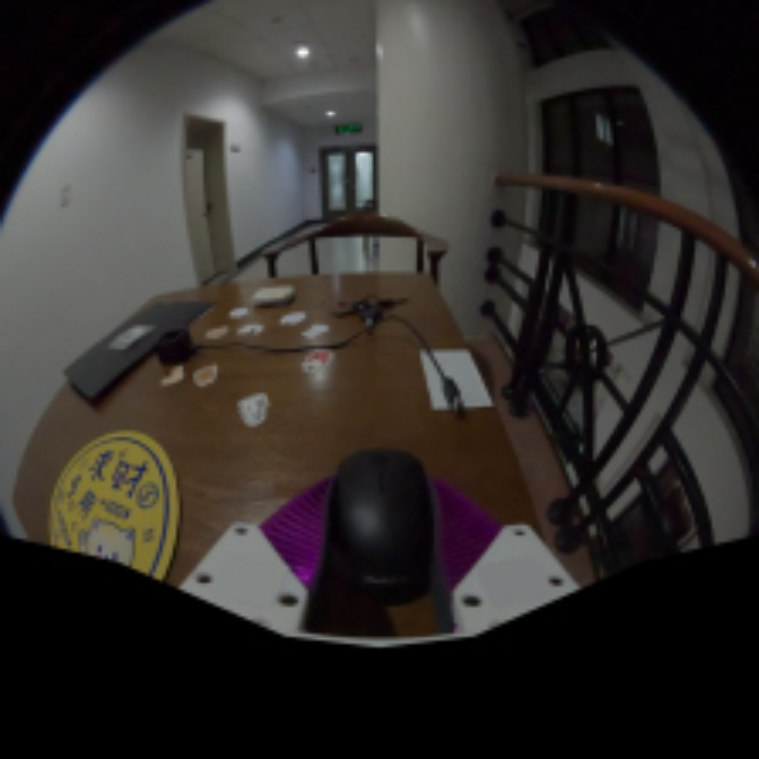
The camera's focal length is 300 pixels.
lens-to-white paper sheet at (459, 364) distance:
12.9 inches.
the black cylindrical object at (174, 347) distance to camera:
12.7 inches.
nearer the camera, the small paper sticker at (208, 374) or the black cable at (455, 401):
The black cable.
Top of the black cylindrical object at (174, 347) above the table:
1.2 inches.
